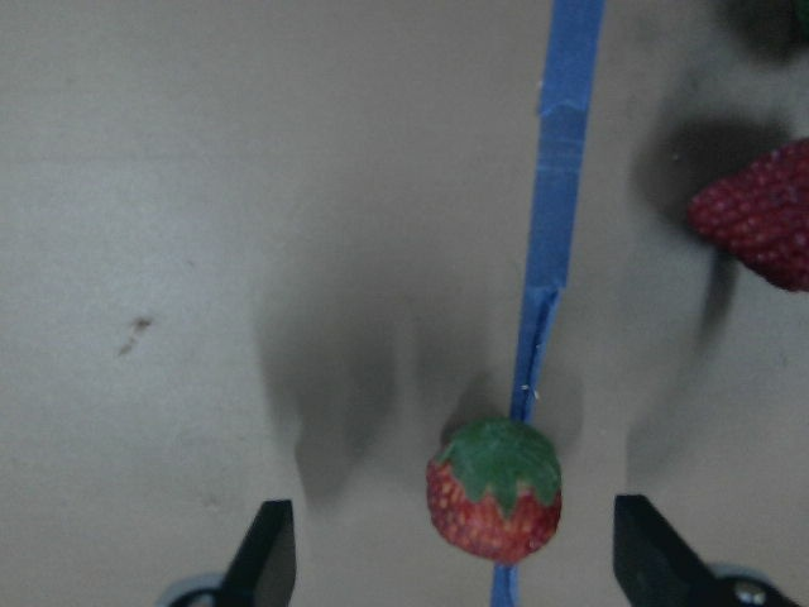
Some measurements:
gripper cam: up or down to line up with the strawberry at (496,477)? up
